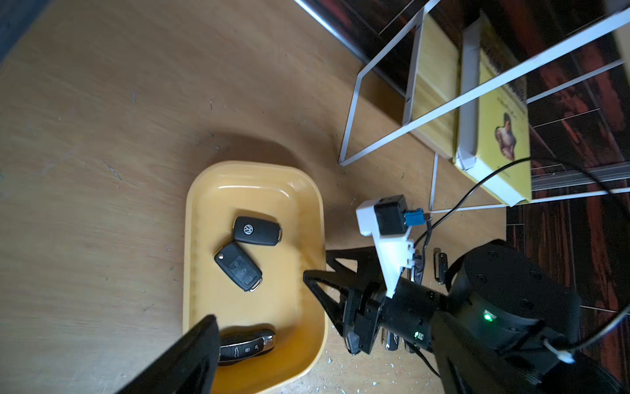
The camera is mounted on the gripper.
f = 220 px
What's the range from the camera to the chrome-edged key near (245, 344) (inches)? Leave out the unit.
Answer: 11
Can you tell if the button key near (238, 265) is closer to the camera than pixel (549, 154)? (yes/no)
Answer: yes
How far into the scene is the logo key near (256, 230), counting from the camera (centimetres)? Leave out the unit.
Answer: 31
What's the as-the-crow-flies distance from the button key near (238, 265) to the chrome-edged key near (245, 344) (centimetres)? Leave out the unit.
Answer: 9
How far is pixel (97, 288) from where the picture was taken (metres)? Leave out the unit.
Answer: 0.24
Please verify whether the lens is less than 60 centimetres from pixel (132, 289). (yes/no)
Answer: yes
